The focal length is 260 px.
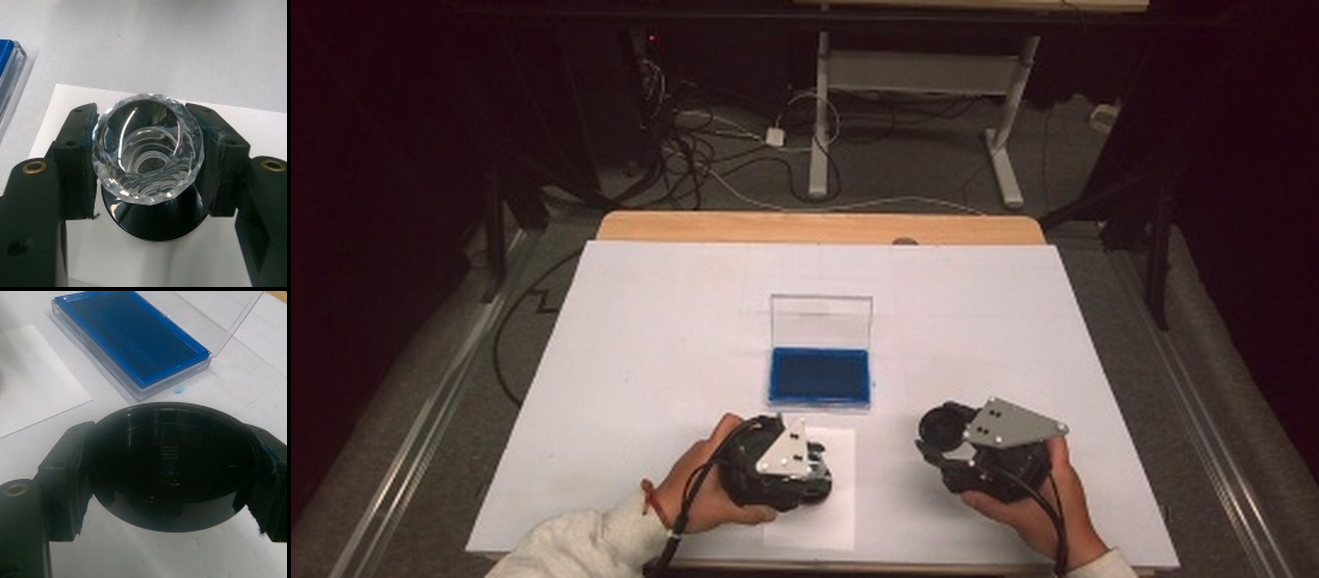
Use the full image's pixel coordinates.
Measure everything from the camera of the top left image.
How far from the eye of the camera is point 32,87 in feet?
0.546

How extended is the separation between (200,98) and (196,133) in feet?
0.232

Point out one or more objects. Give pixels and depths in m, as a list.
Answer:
- paper sheet [269, 135]: 0.141 m
- crystal-topped stamp [147, 157]: 0.088 m

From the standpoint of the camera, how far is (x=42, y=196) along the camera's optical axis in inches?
2.52

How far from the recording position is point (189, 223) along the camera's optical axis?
0.108 metres

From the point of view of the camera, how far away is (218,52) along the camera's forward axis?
164 mm

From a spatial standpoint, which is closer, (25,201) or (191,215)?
(25,201)

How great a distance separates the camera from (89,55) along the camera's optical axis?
0.172m

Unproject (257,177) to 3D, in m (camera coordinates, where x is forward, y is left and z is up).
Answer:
(0.073, -0.031, -0.009)

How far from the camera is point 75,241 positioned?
0.129 metres

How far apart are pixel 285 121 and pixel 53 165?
0.407 feet

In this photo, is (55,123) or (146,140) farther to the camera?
(55,123)

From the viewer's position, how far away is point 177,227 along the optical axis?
4.37 inches

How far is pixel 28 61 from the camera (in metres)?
0.175

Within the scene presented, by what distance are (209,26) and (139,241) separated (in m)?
0.139

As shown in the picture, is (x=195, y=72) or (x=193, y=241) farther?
(x=195, y=72)

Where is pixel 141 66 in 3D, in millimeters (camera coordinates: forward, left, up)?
(165, 1, 49)

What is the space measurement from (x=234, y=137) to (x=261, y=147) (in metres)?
0.066
